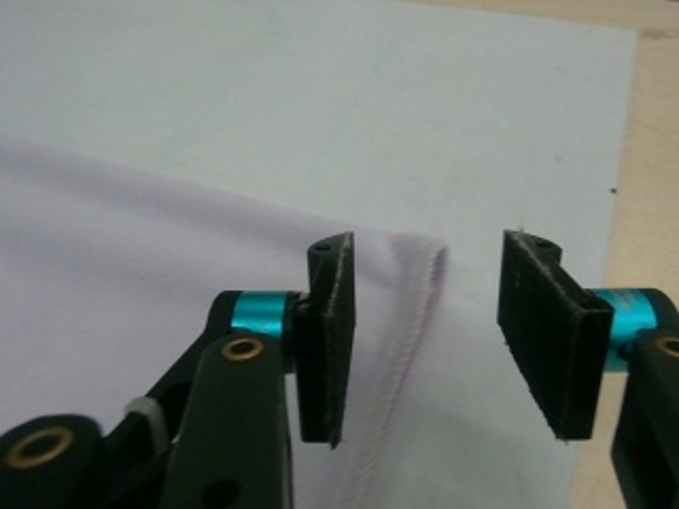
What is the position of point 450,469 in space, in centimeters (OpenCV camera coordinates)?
(3.2, 6.1, 12.8)

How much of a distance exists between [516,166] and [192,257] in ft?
0.457

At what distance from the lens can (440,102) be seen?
222 mm

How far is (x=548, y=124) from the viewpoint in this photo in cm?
20.3

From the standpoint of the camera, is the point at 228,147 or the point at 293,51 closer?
the point at 228,147

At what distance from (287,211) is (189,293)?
0.165 feet

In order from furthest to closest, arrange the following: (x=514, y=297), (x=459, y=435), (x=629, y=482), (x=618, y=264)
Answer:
(x=618, y=264), (x=459, y=435), (x=514, y=297), (x=629, y=482)

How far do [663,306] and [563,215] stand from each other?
110mm

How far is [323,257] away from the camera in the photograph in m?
0.094

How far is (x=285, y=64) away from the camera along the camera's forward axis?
260 mm

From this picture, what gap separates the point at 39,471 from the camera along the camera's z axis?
0.054 m

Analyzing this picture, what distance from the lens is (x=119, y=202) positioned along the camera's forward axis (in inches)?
8.40

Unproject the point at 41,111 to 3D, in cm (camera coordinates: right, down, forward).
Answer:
(-16.3, -7.9, 26.8)

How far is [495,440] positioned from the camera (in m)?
0.130

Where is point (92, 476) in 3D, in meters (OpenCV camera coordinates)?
(-0.028, 0.025, 0.055)

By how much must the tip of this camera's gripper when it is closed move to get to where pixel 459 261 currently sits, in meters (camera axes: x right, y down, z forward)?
(0.026, -0.006, 0.057)

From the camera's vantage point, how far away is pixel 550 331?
74 millimetres

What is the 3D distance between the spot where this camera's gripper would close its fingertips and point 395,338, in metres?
0.047

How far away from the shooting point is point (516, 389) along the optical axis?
138mm

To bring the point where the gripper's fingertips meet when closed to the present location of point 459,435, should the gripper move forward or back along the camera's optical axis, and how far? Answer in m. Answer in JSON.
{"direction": "forward", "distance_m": 0.022}

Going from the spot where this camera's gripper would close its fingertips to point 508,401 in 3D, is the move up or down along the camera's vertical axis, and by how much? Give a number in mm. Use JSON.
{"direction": "down", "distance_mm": 36}

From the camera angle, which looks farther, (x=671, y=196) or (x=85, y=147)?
(x=85, y=147)

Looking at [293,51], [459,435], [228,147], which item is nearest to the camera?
[459,435]

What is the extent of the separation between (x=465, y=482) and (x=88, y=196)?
19.8cm

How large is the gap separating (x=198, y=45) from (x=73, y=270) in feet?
0.536

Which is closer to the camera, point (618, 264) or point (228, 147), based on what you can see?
point (618, 264)

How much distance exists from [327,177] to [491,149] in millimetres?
73
